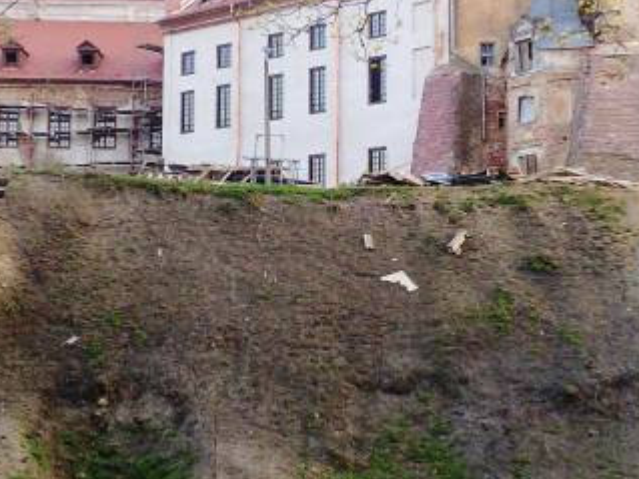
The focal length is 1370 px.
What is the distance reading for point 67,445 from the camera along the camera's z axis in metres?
31.1

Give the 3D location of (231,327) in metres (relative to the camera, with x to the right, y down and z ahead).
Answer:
(-2.17, 2.17, 34.19)

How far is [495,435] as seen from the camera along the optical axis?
31054 millimetres

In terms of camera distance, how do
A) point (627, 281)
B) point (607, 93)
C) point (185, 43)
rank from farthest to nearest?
1. point (185, 43)
2. point (607, 93)
3. point (627, 281)

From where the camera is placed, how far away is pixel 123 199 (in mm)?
38317

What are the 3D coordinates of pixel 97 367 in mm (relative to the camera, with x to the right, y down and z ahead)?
(-5289, 3042, 33099)

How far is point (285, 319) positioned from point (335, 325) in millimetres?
1262

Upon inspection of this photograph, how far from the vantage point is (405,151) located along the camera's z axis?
5239 centimetres

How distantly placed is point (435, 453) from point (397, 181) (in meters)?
12.4

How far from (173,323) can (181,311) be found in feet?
1.57

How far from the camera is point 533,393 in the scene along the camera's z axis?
32081mm

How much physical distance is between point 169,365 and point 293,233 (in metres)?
6.11

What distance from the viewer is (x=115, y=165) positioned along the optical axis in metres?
64.5

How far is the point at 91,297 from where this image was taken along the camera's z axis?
35039 millimetres

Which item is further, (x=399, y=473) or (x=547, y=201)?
(x=547, y=201)

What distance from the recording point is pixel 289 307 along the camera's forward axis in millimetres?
34846

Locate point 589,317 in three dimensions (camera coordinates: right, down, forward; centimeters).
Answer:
(676, 195, 3430)

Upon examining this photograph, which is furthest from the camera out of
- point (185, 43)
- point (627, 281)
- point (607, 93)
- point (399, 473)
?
point (185, 43)

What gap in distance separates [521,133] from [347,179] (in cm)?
1062

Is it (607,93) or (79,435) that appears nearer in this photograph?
(79,435)

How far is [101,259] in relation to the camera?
36.2 meters

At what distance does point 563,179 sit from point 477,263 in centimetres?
568
